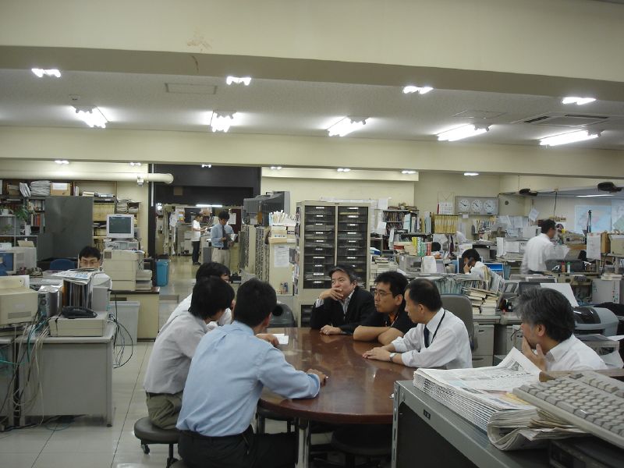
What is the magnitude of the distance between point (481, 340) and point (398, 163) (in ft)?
12.9

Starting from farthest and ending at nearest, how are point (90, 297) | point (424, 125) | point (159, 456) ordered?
1. point (424, 125)
2. point (90, 297)
3. point (159, 456)

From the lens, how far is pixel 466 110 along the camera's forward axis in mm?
6156

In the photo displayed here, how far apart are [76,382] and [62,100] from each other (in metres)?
3.55

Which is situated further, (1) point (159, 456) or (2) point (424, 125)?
(2) point (424, 125)

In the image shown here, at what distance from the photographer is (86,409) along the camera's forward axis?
4094 millimetres

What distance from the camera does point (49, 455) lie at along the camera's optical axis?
3.59 meters

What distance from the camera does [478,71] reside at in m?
3.07

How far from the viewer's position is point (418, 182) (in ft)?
43.0

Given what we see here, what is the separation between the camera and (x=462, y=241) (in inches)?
491

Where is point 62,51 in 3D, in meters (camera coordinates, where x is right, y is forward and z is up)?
(-1.41, 2.81, 1.03)

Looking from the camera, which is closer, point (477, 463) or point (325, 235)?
point (477, 463)

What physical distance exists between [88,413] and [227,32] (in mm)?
3211

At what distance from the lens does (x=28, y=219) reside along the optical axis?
10.9 m

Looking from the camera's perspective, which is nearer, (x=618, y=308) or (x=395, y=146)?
(x=618, y=308)

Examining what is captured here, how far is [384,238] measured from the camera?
12.6 metres

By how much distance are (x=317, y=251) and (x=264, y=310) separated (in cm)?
339

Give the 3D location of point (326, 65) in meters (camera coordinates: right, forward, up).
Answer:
(0.09, 2.99, 1.01)

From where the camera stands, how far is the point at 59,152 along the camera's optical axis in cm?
776

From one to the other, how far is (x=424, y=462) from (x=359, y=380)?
1553 mm

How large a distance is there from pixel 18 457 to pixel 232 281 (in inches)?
188

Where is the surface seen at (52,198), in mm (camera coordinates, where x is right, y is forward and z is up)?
(-5643, 10836, 772)

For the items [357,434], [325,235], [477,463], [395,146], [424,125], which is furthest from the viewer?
[395,146]
